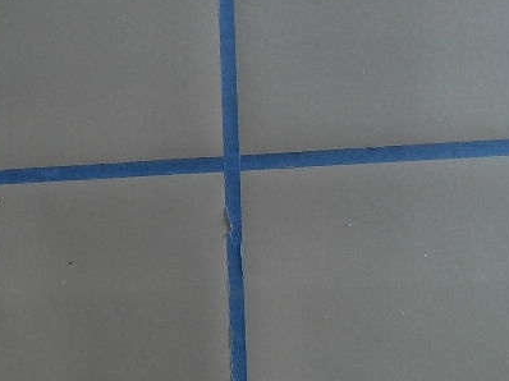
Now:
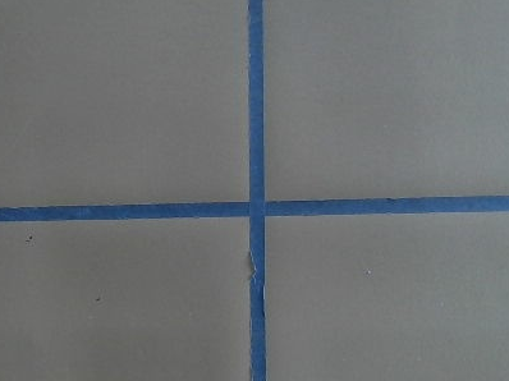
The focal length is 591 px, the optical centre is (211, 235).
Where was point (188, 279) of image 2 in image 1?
[163, 239]
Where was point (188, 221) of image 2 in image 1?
[161, 179]
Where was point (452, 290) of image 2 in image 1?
[436, 241]
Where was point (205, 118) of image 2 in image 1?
[175, 70]
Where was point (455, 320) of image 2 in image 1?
[440, 271]
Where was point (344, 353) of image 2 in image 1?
[326, 310]
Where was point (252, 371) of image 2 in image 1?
[231, 331]
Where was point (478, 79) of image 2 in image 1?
[460, 19]
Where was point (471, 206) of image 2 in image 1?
[454, 152]
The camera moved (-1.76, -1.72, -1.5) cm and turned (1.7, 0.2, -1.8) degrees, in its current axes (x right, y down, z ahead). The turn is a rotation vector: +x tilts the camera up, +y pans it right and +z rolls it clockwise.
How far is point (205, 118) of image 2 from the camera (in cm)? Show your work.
Same point in image 1: (175, 70)
Lens distortion: small
Without the rotation = (175, 70) rotated by (-1.7, -0.2, 1.8) degrees = (178, 88)
Shift in y = 88 − 118 = -30 px
Pixels from centre = 88 − 235 = -147 px
Depth = (focal length × move down − pixels from centre × move ahead) / shift = (591 × (-1.72) − (-147) × (-1.5)) / (-30) = (-1016.52 − 220.5) / (-30) = -1237.02 / (-30) = 41.2 cm
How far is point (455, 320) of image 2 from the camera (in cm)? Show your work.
Same point in image 1: (440, 271)
Lens distortion: small
Without the rotation = (440, 271) rotated by (-1.7, -0.2, 1.8) degrees = (437, 296)
Shift in y = 296 − 320 = -24 px
Pixels from centre = 296 − 235 = 61 px
Depth = (focal length × move down − pixels from centre × move ahead) / shift = (591 × (-1.72) − 61 × (-1.5)) / (-24) = (-1016.52 − (-91.5)) / (-24) = -925.02 / (-24) = 38.5 cm
